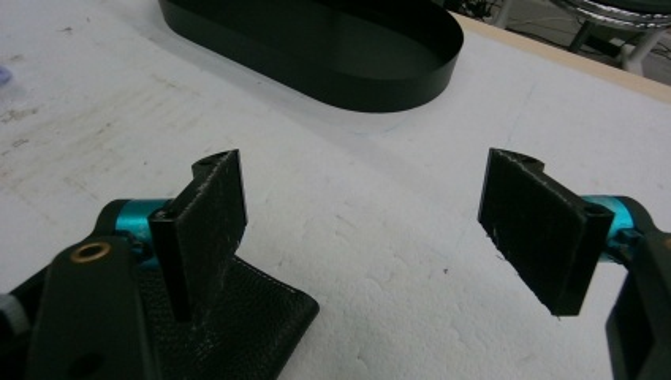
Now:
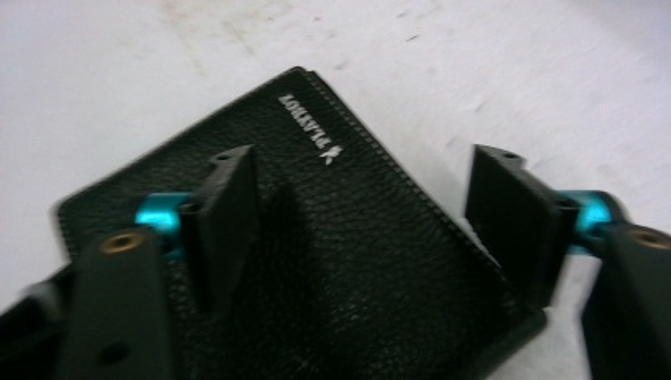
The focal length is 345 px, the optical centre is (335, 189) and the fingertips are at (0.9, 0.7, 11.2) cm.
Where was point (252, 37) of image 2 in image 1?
[94, 186]
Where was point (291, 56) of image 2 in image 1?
[131, 194]
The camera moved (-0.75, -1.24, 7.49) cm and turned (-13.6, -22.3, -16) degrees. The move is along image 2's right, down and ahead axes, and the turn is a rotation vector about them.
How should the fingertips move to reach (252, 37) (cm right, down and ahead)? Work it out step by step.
Same point in image 1: (94, 186)
Lens distortion: small
With the camera's turn undone = (94, 186) rotated by (13.6, 22.3, 16) degrees = (269, 68)
Parallax in y = 68 - 37 = 31 px
Pixels from centre = 68 - 189 = -121 px
Depth = (focal length * move down - pixels from centre * move ahead) / parallax = (345 * (-1.24) - (-121) * 7.49) / 31 = (-427.8 - (-906.29)) / 31 = 478.49 / 31 = 15.4 cm
Right of the camera = (x - centre x) * depth / focal length = (252 - 335) * 15.4 / 345 = -3.7 cm
Down from the camera = (y - centre y) * depth / focal length = (37 - 189) * 15.4 / 345 = -6.8 cm
Offset = (right, down, depth) - fingertips = (-3.7, -6.8, 15.4) - (0.9, 0.7, 11.2) = (-4.6, -7.5, 4.2) cm
Is that point where the fingertips would close? no
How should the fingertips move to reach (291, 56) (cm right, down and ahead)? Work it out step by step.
Same point in image 1: (131, 194)
Lens distortion: small
With the camera's turn undone = (131, 194) rotated by (13.6, 22.3, 16) degrees = (296, 81)
Parallax in y = 81 - 56 = 25 px
Pixels from centre = 81 - 189 = -108 px
Depth = (focal length * move down - pixels from centre * move ahead) / parallax = (345 * (-1.24) - (-108) * 7.49) / 25 = (-427.8 - (-808.92)) / 25 = 381.12 / 25 = 15.2 cm
Right of the camera = (x - centre x) * depth / focal length = (291 - 335) * 15.2 / 345 = -1.9 cm
Down from the camera = (y - centre y) * depth / focal length = (56 - 189) * 15.2 / 345 = -5.9 cm
Offset = (right, down, depth) - fingertips = (-1.9, -5.9, 15.2) - (0.9, 0.7, 11.2) = (-2.8, -6.6, 4.0) cm
Is that point where the fingertips would close? no
